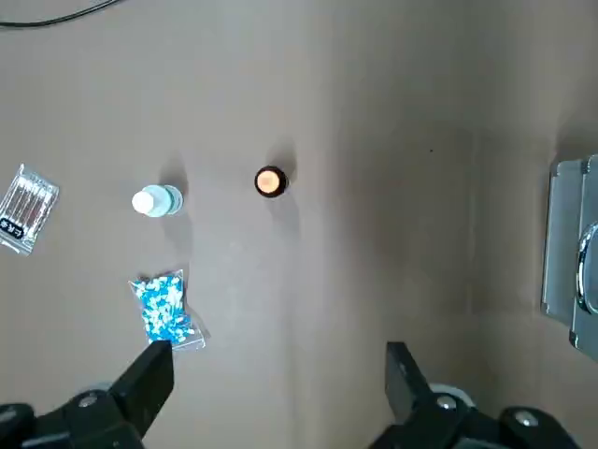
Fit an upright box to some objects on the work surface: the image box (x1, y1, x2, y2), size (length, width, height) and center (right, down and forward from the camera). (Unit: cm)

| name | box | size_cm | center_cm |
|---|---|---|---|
| black cylindrical bottle | [254, 166, 289, 198] | [4.2, 4.0, 9.4] | [-3.9, -6.1, 52.8] |
| small white bottle | [132, 184, 183, 218] | [4.3, 3.8, 9.6] | [-20.3, -3.5, 53.0] |

